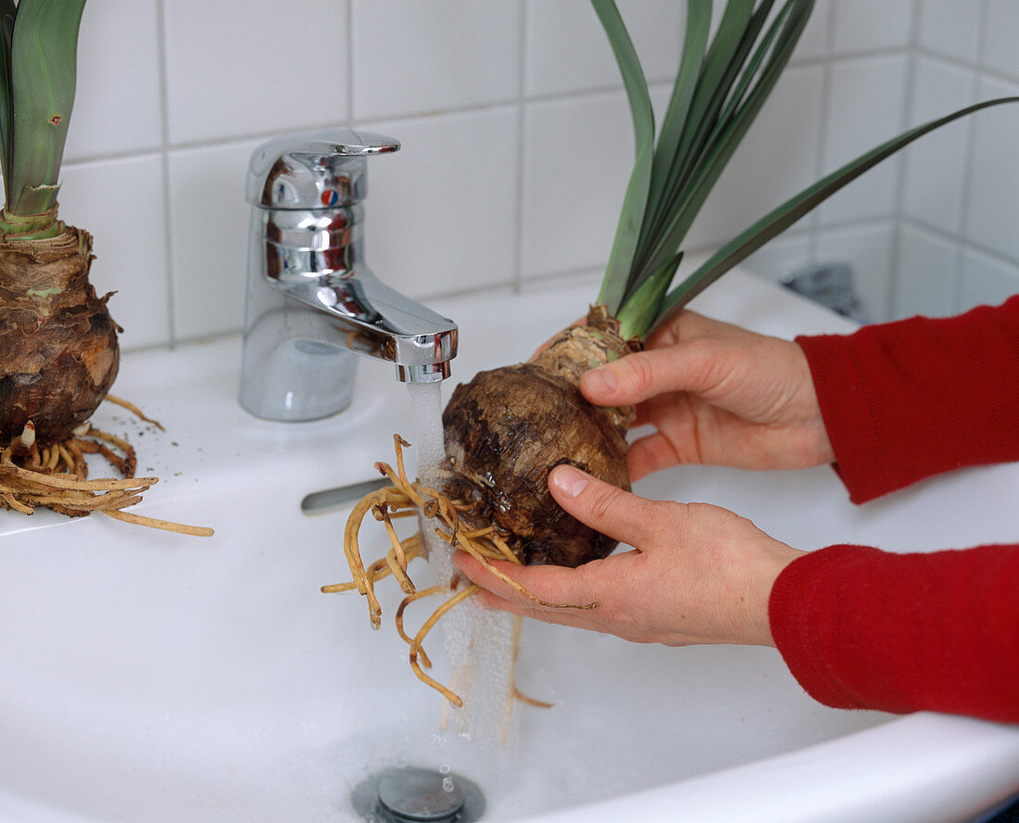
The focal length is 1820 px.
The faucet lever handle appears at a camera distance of 87.4 cm.
